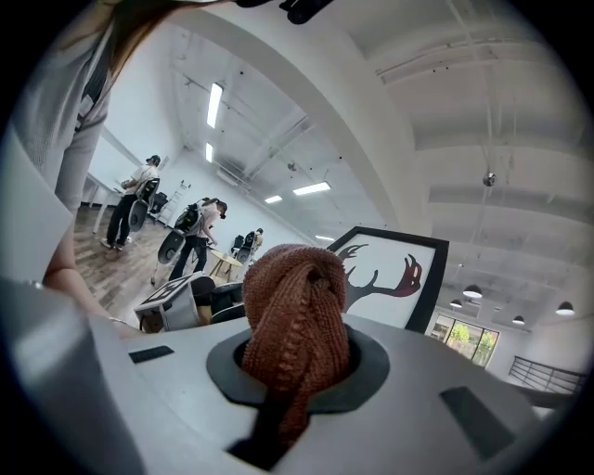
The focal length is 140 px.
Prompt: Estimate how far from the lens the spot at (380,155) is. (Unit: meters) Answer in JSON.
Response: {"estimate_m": 1.114}

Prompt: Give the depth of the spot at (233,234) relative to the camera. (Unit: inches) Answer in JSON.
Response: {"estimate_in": 251.4}

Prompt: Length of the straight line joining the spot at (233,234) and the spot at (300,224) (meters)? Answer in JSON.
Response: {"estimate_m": 3.602}

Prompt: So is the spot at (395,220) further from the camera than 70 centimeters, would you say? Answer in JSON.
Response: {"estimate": true}

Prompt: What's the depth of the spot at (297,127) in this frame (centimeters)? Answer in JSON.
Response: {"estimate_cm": 253.4}

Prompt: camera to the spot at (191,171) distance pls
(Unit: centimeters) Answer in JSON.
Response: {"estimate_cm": 492.5}

